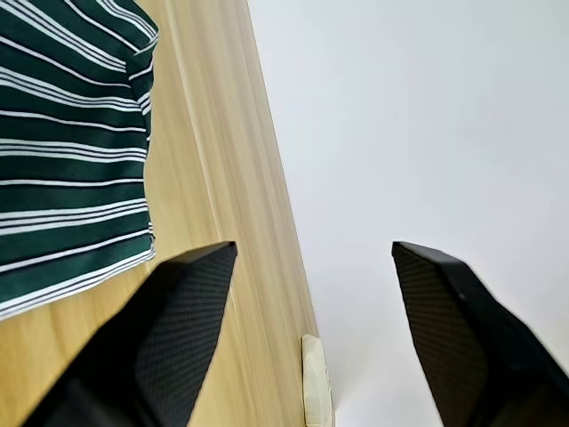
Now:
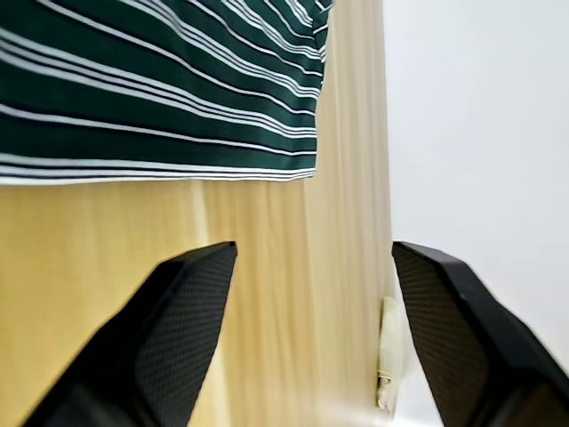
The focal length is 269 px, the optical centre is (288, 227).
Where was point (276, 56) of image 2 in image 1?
[46, 119]
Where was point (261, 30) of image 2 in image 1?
[12, 87]
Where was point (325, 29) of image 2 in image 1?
[149, 73]
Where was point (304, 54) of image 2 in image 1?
[110, 108]
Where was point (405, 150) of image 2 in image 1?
[285, 180]
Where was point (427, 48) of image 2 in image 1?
[284, 84]
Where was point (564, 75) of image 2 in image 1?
[400, 102]
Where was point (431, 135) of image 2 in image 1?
[304, 164]
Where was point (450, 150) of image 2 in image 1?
[323, 177]
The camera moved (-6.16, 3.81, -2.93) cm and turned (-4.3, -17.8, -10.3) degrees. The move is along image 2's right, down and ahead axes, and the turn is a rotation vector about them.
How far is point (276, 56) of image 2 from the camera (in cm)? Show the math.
In image 1: (46, 119)
Lens distortion: small
Corrected for the turn = (46, 119) rotated by (4.3, 17.8, 10.3) degrees = (181, 88)
Parallax in x = 181 - 276 = -95 px
Pixels from centre = 181 - 288 = -107 px
Depth = (focal length · move right - pixels from centre · move ahead) / parallax = (269 · (-6.16) - (-107) · (-2.93)) / (-95) = (-1657.04 - 313.51) / (-95) = -1970.55 / (-95) = 20.7 cm
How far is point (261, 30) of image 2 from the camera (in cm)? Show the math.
In image 1: (12, 87)
Lens distortion: too large to triangulate
Depth by eye ≈ 19.4 cm
